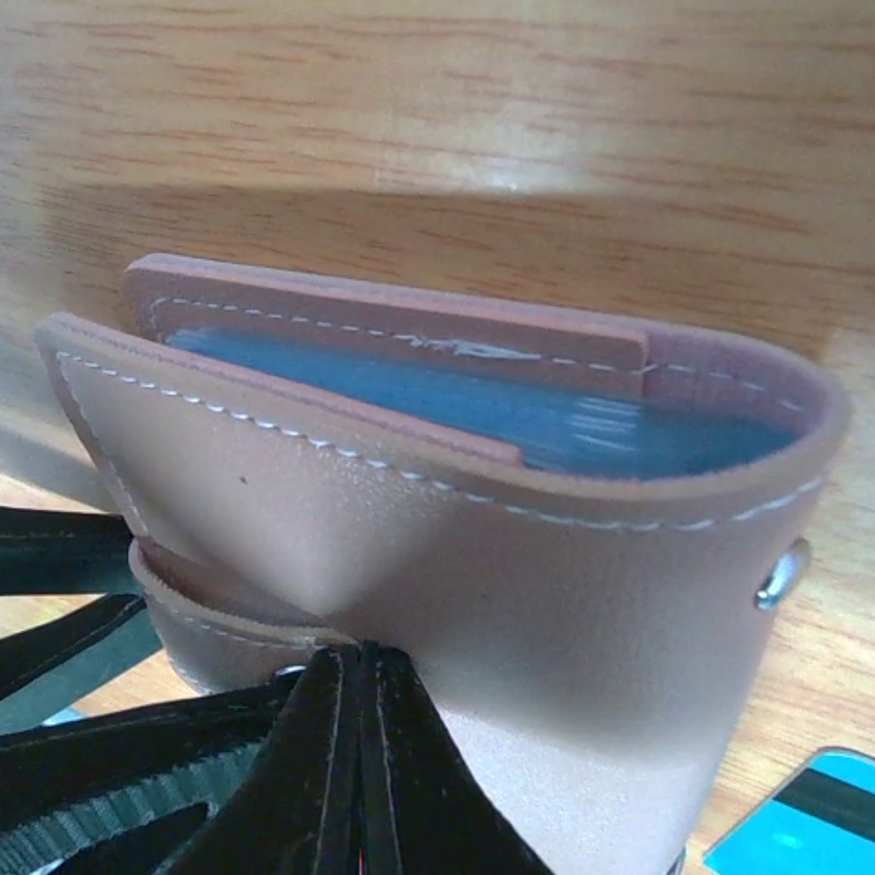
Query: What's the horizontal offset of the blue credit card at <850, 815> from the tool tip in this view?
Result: It comes to 6.5 cm right.
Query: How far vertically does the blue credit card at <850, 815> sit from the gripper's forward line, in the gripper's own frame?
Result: Moving 1.5 cm down aligns it.
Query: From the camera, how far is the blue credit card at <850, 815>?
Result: Around 9.4 cm.
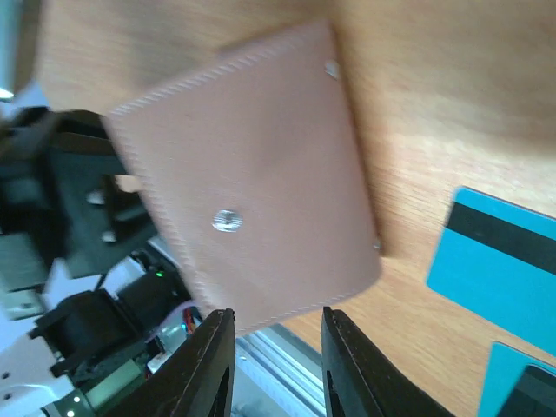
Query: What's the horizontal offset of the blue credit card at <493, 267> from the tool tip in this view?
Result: It comes to 7.7 cm right.
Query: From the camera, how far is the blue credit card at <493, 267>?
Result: Around 12.1 cm.
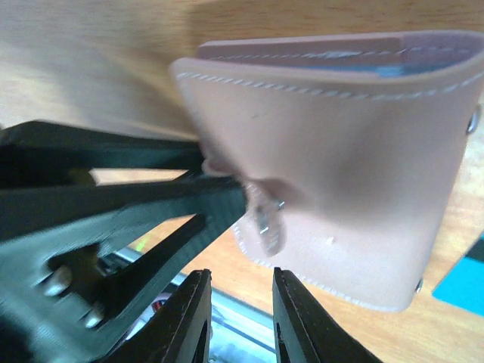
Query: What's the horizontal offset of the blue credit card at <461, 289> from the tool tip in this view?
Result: It comes to 8.6 cm right.
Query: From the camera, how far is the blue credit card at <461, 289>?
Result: Around 11.4 cm.
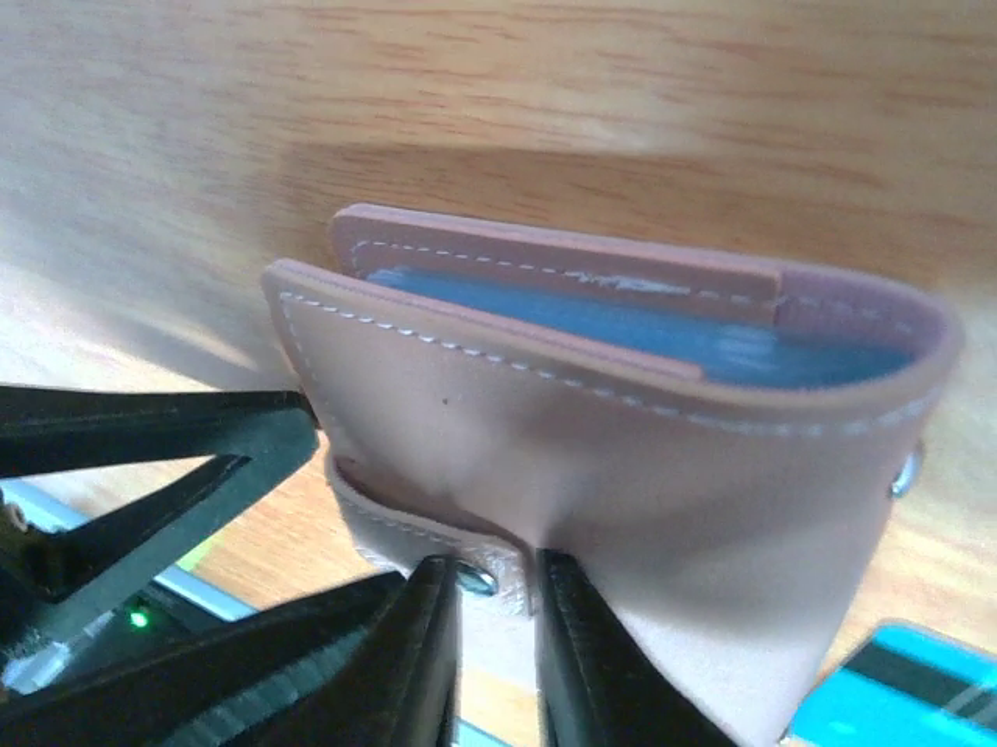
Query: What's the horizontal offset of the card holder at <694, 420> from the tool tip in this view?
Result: It comes to 1.9 cm right.
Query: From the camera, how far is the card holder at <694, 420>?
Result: Around 5.9 cm.
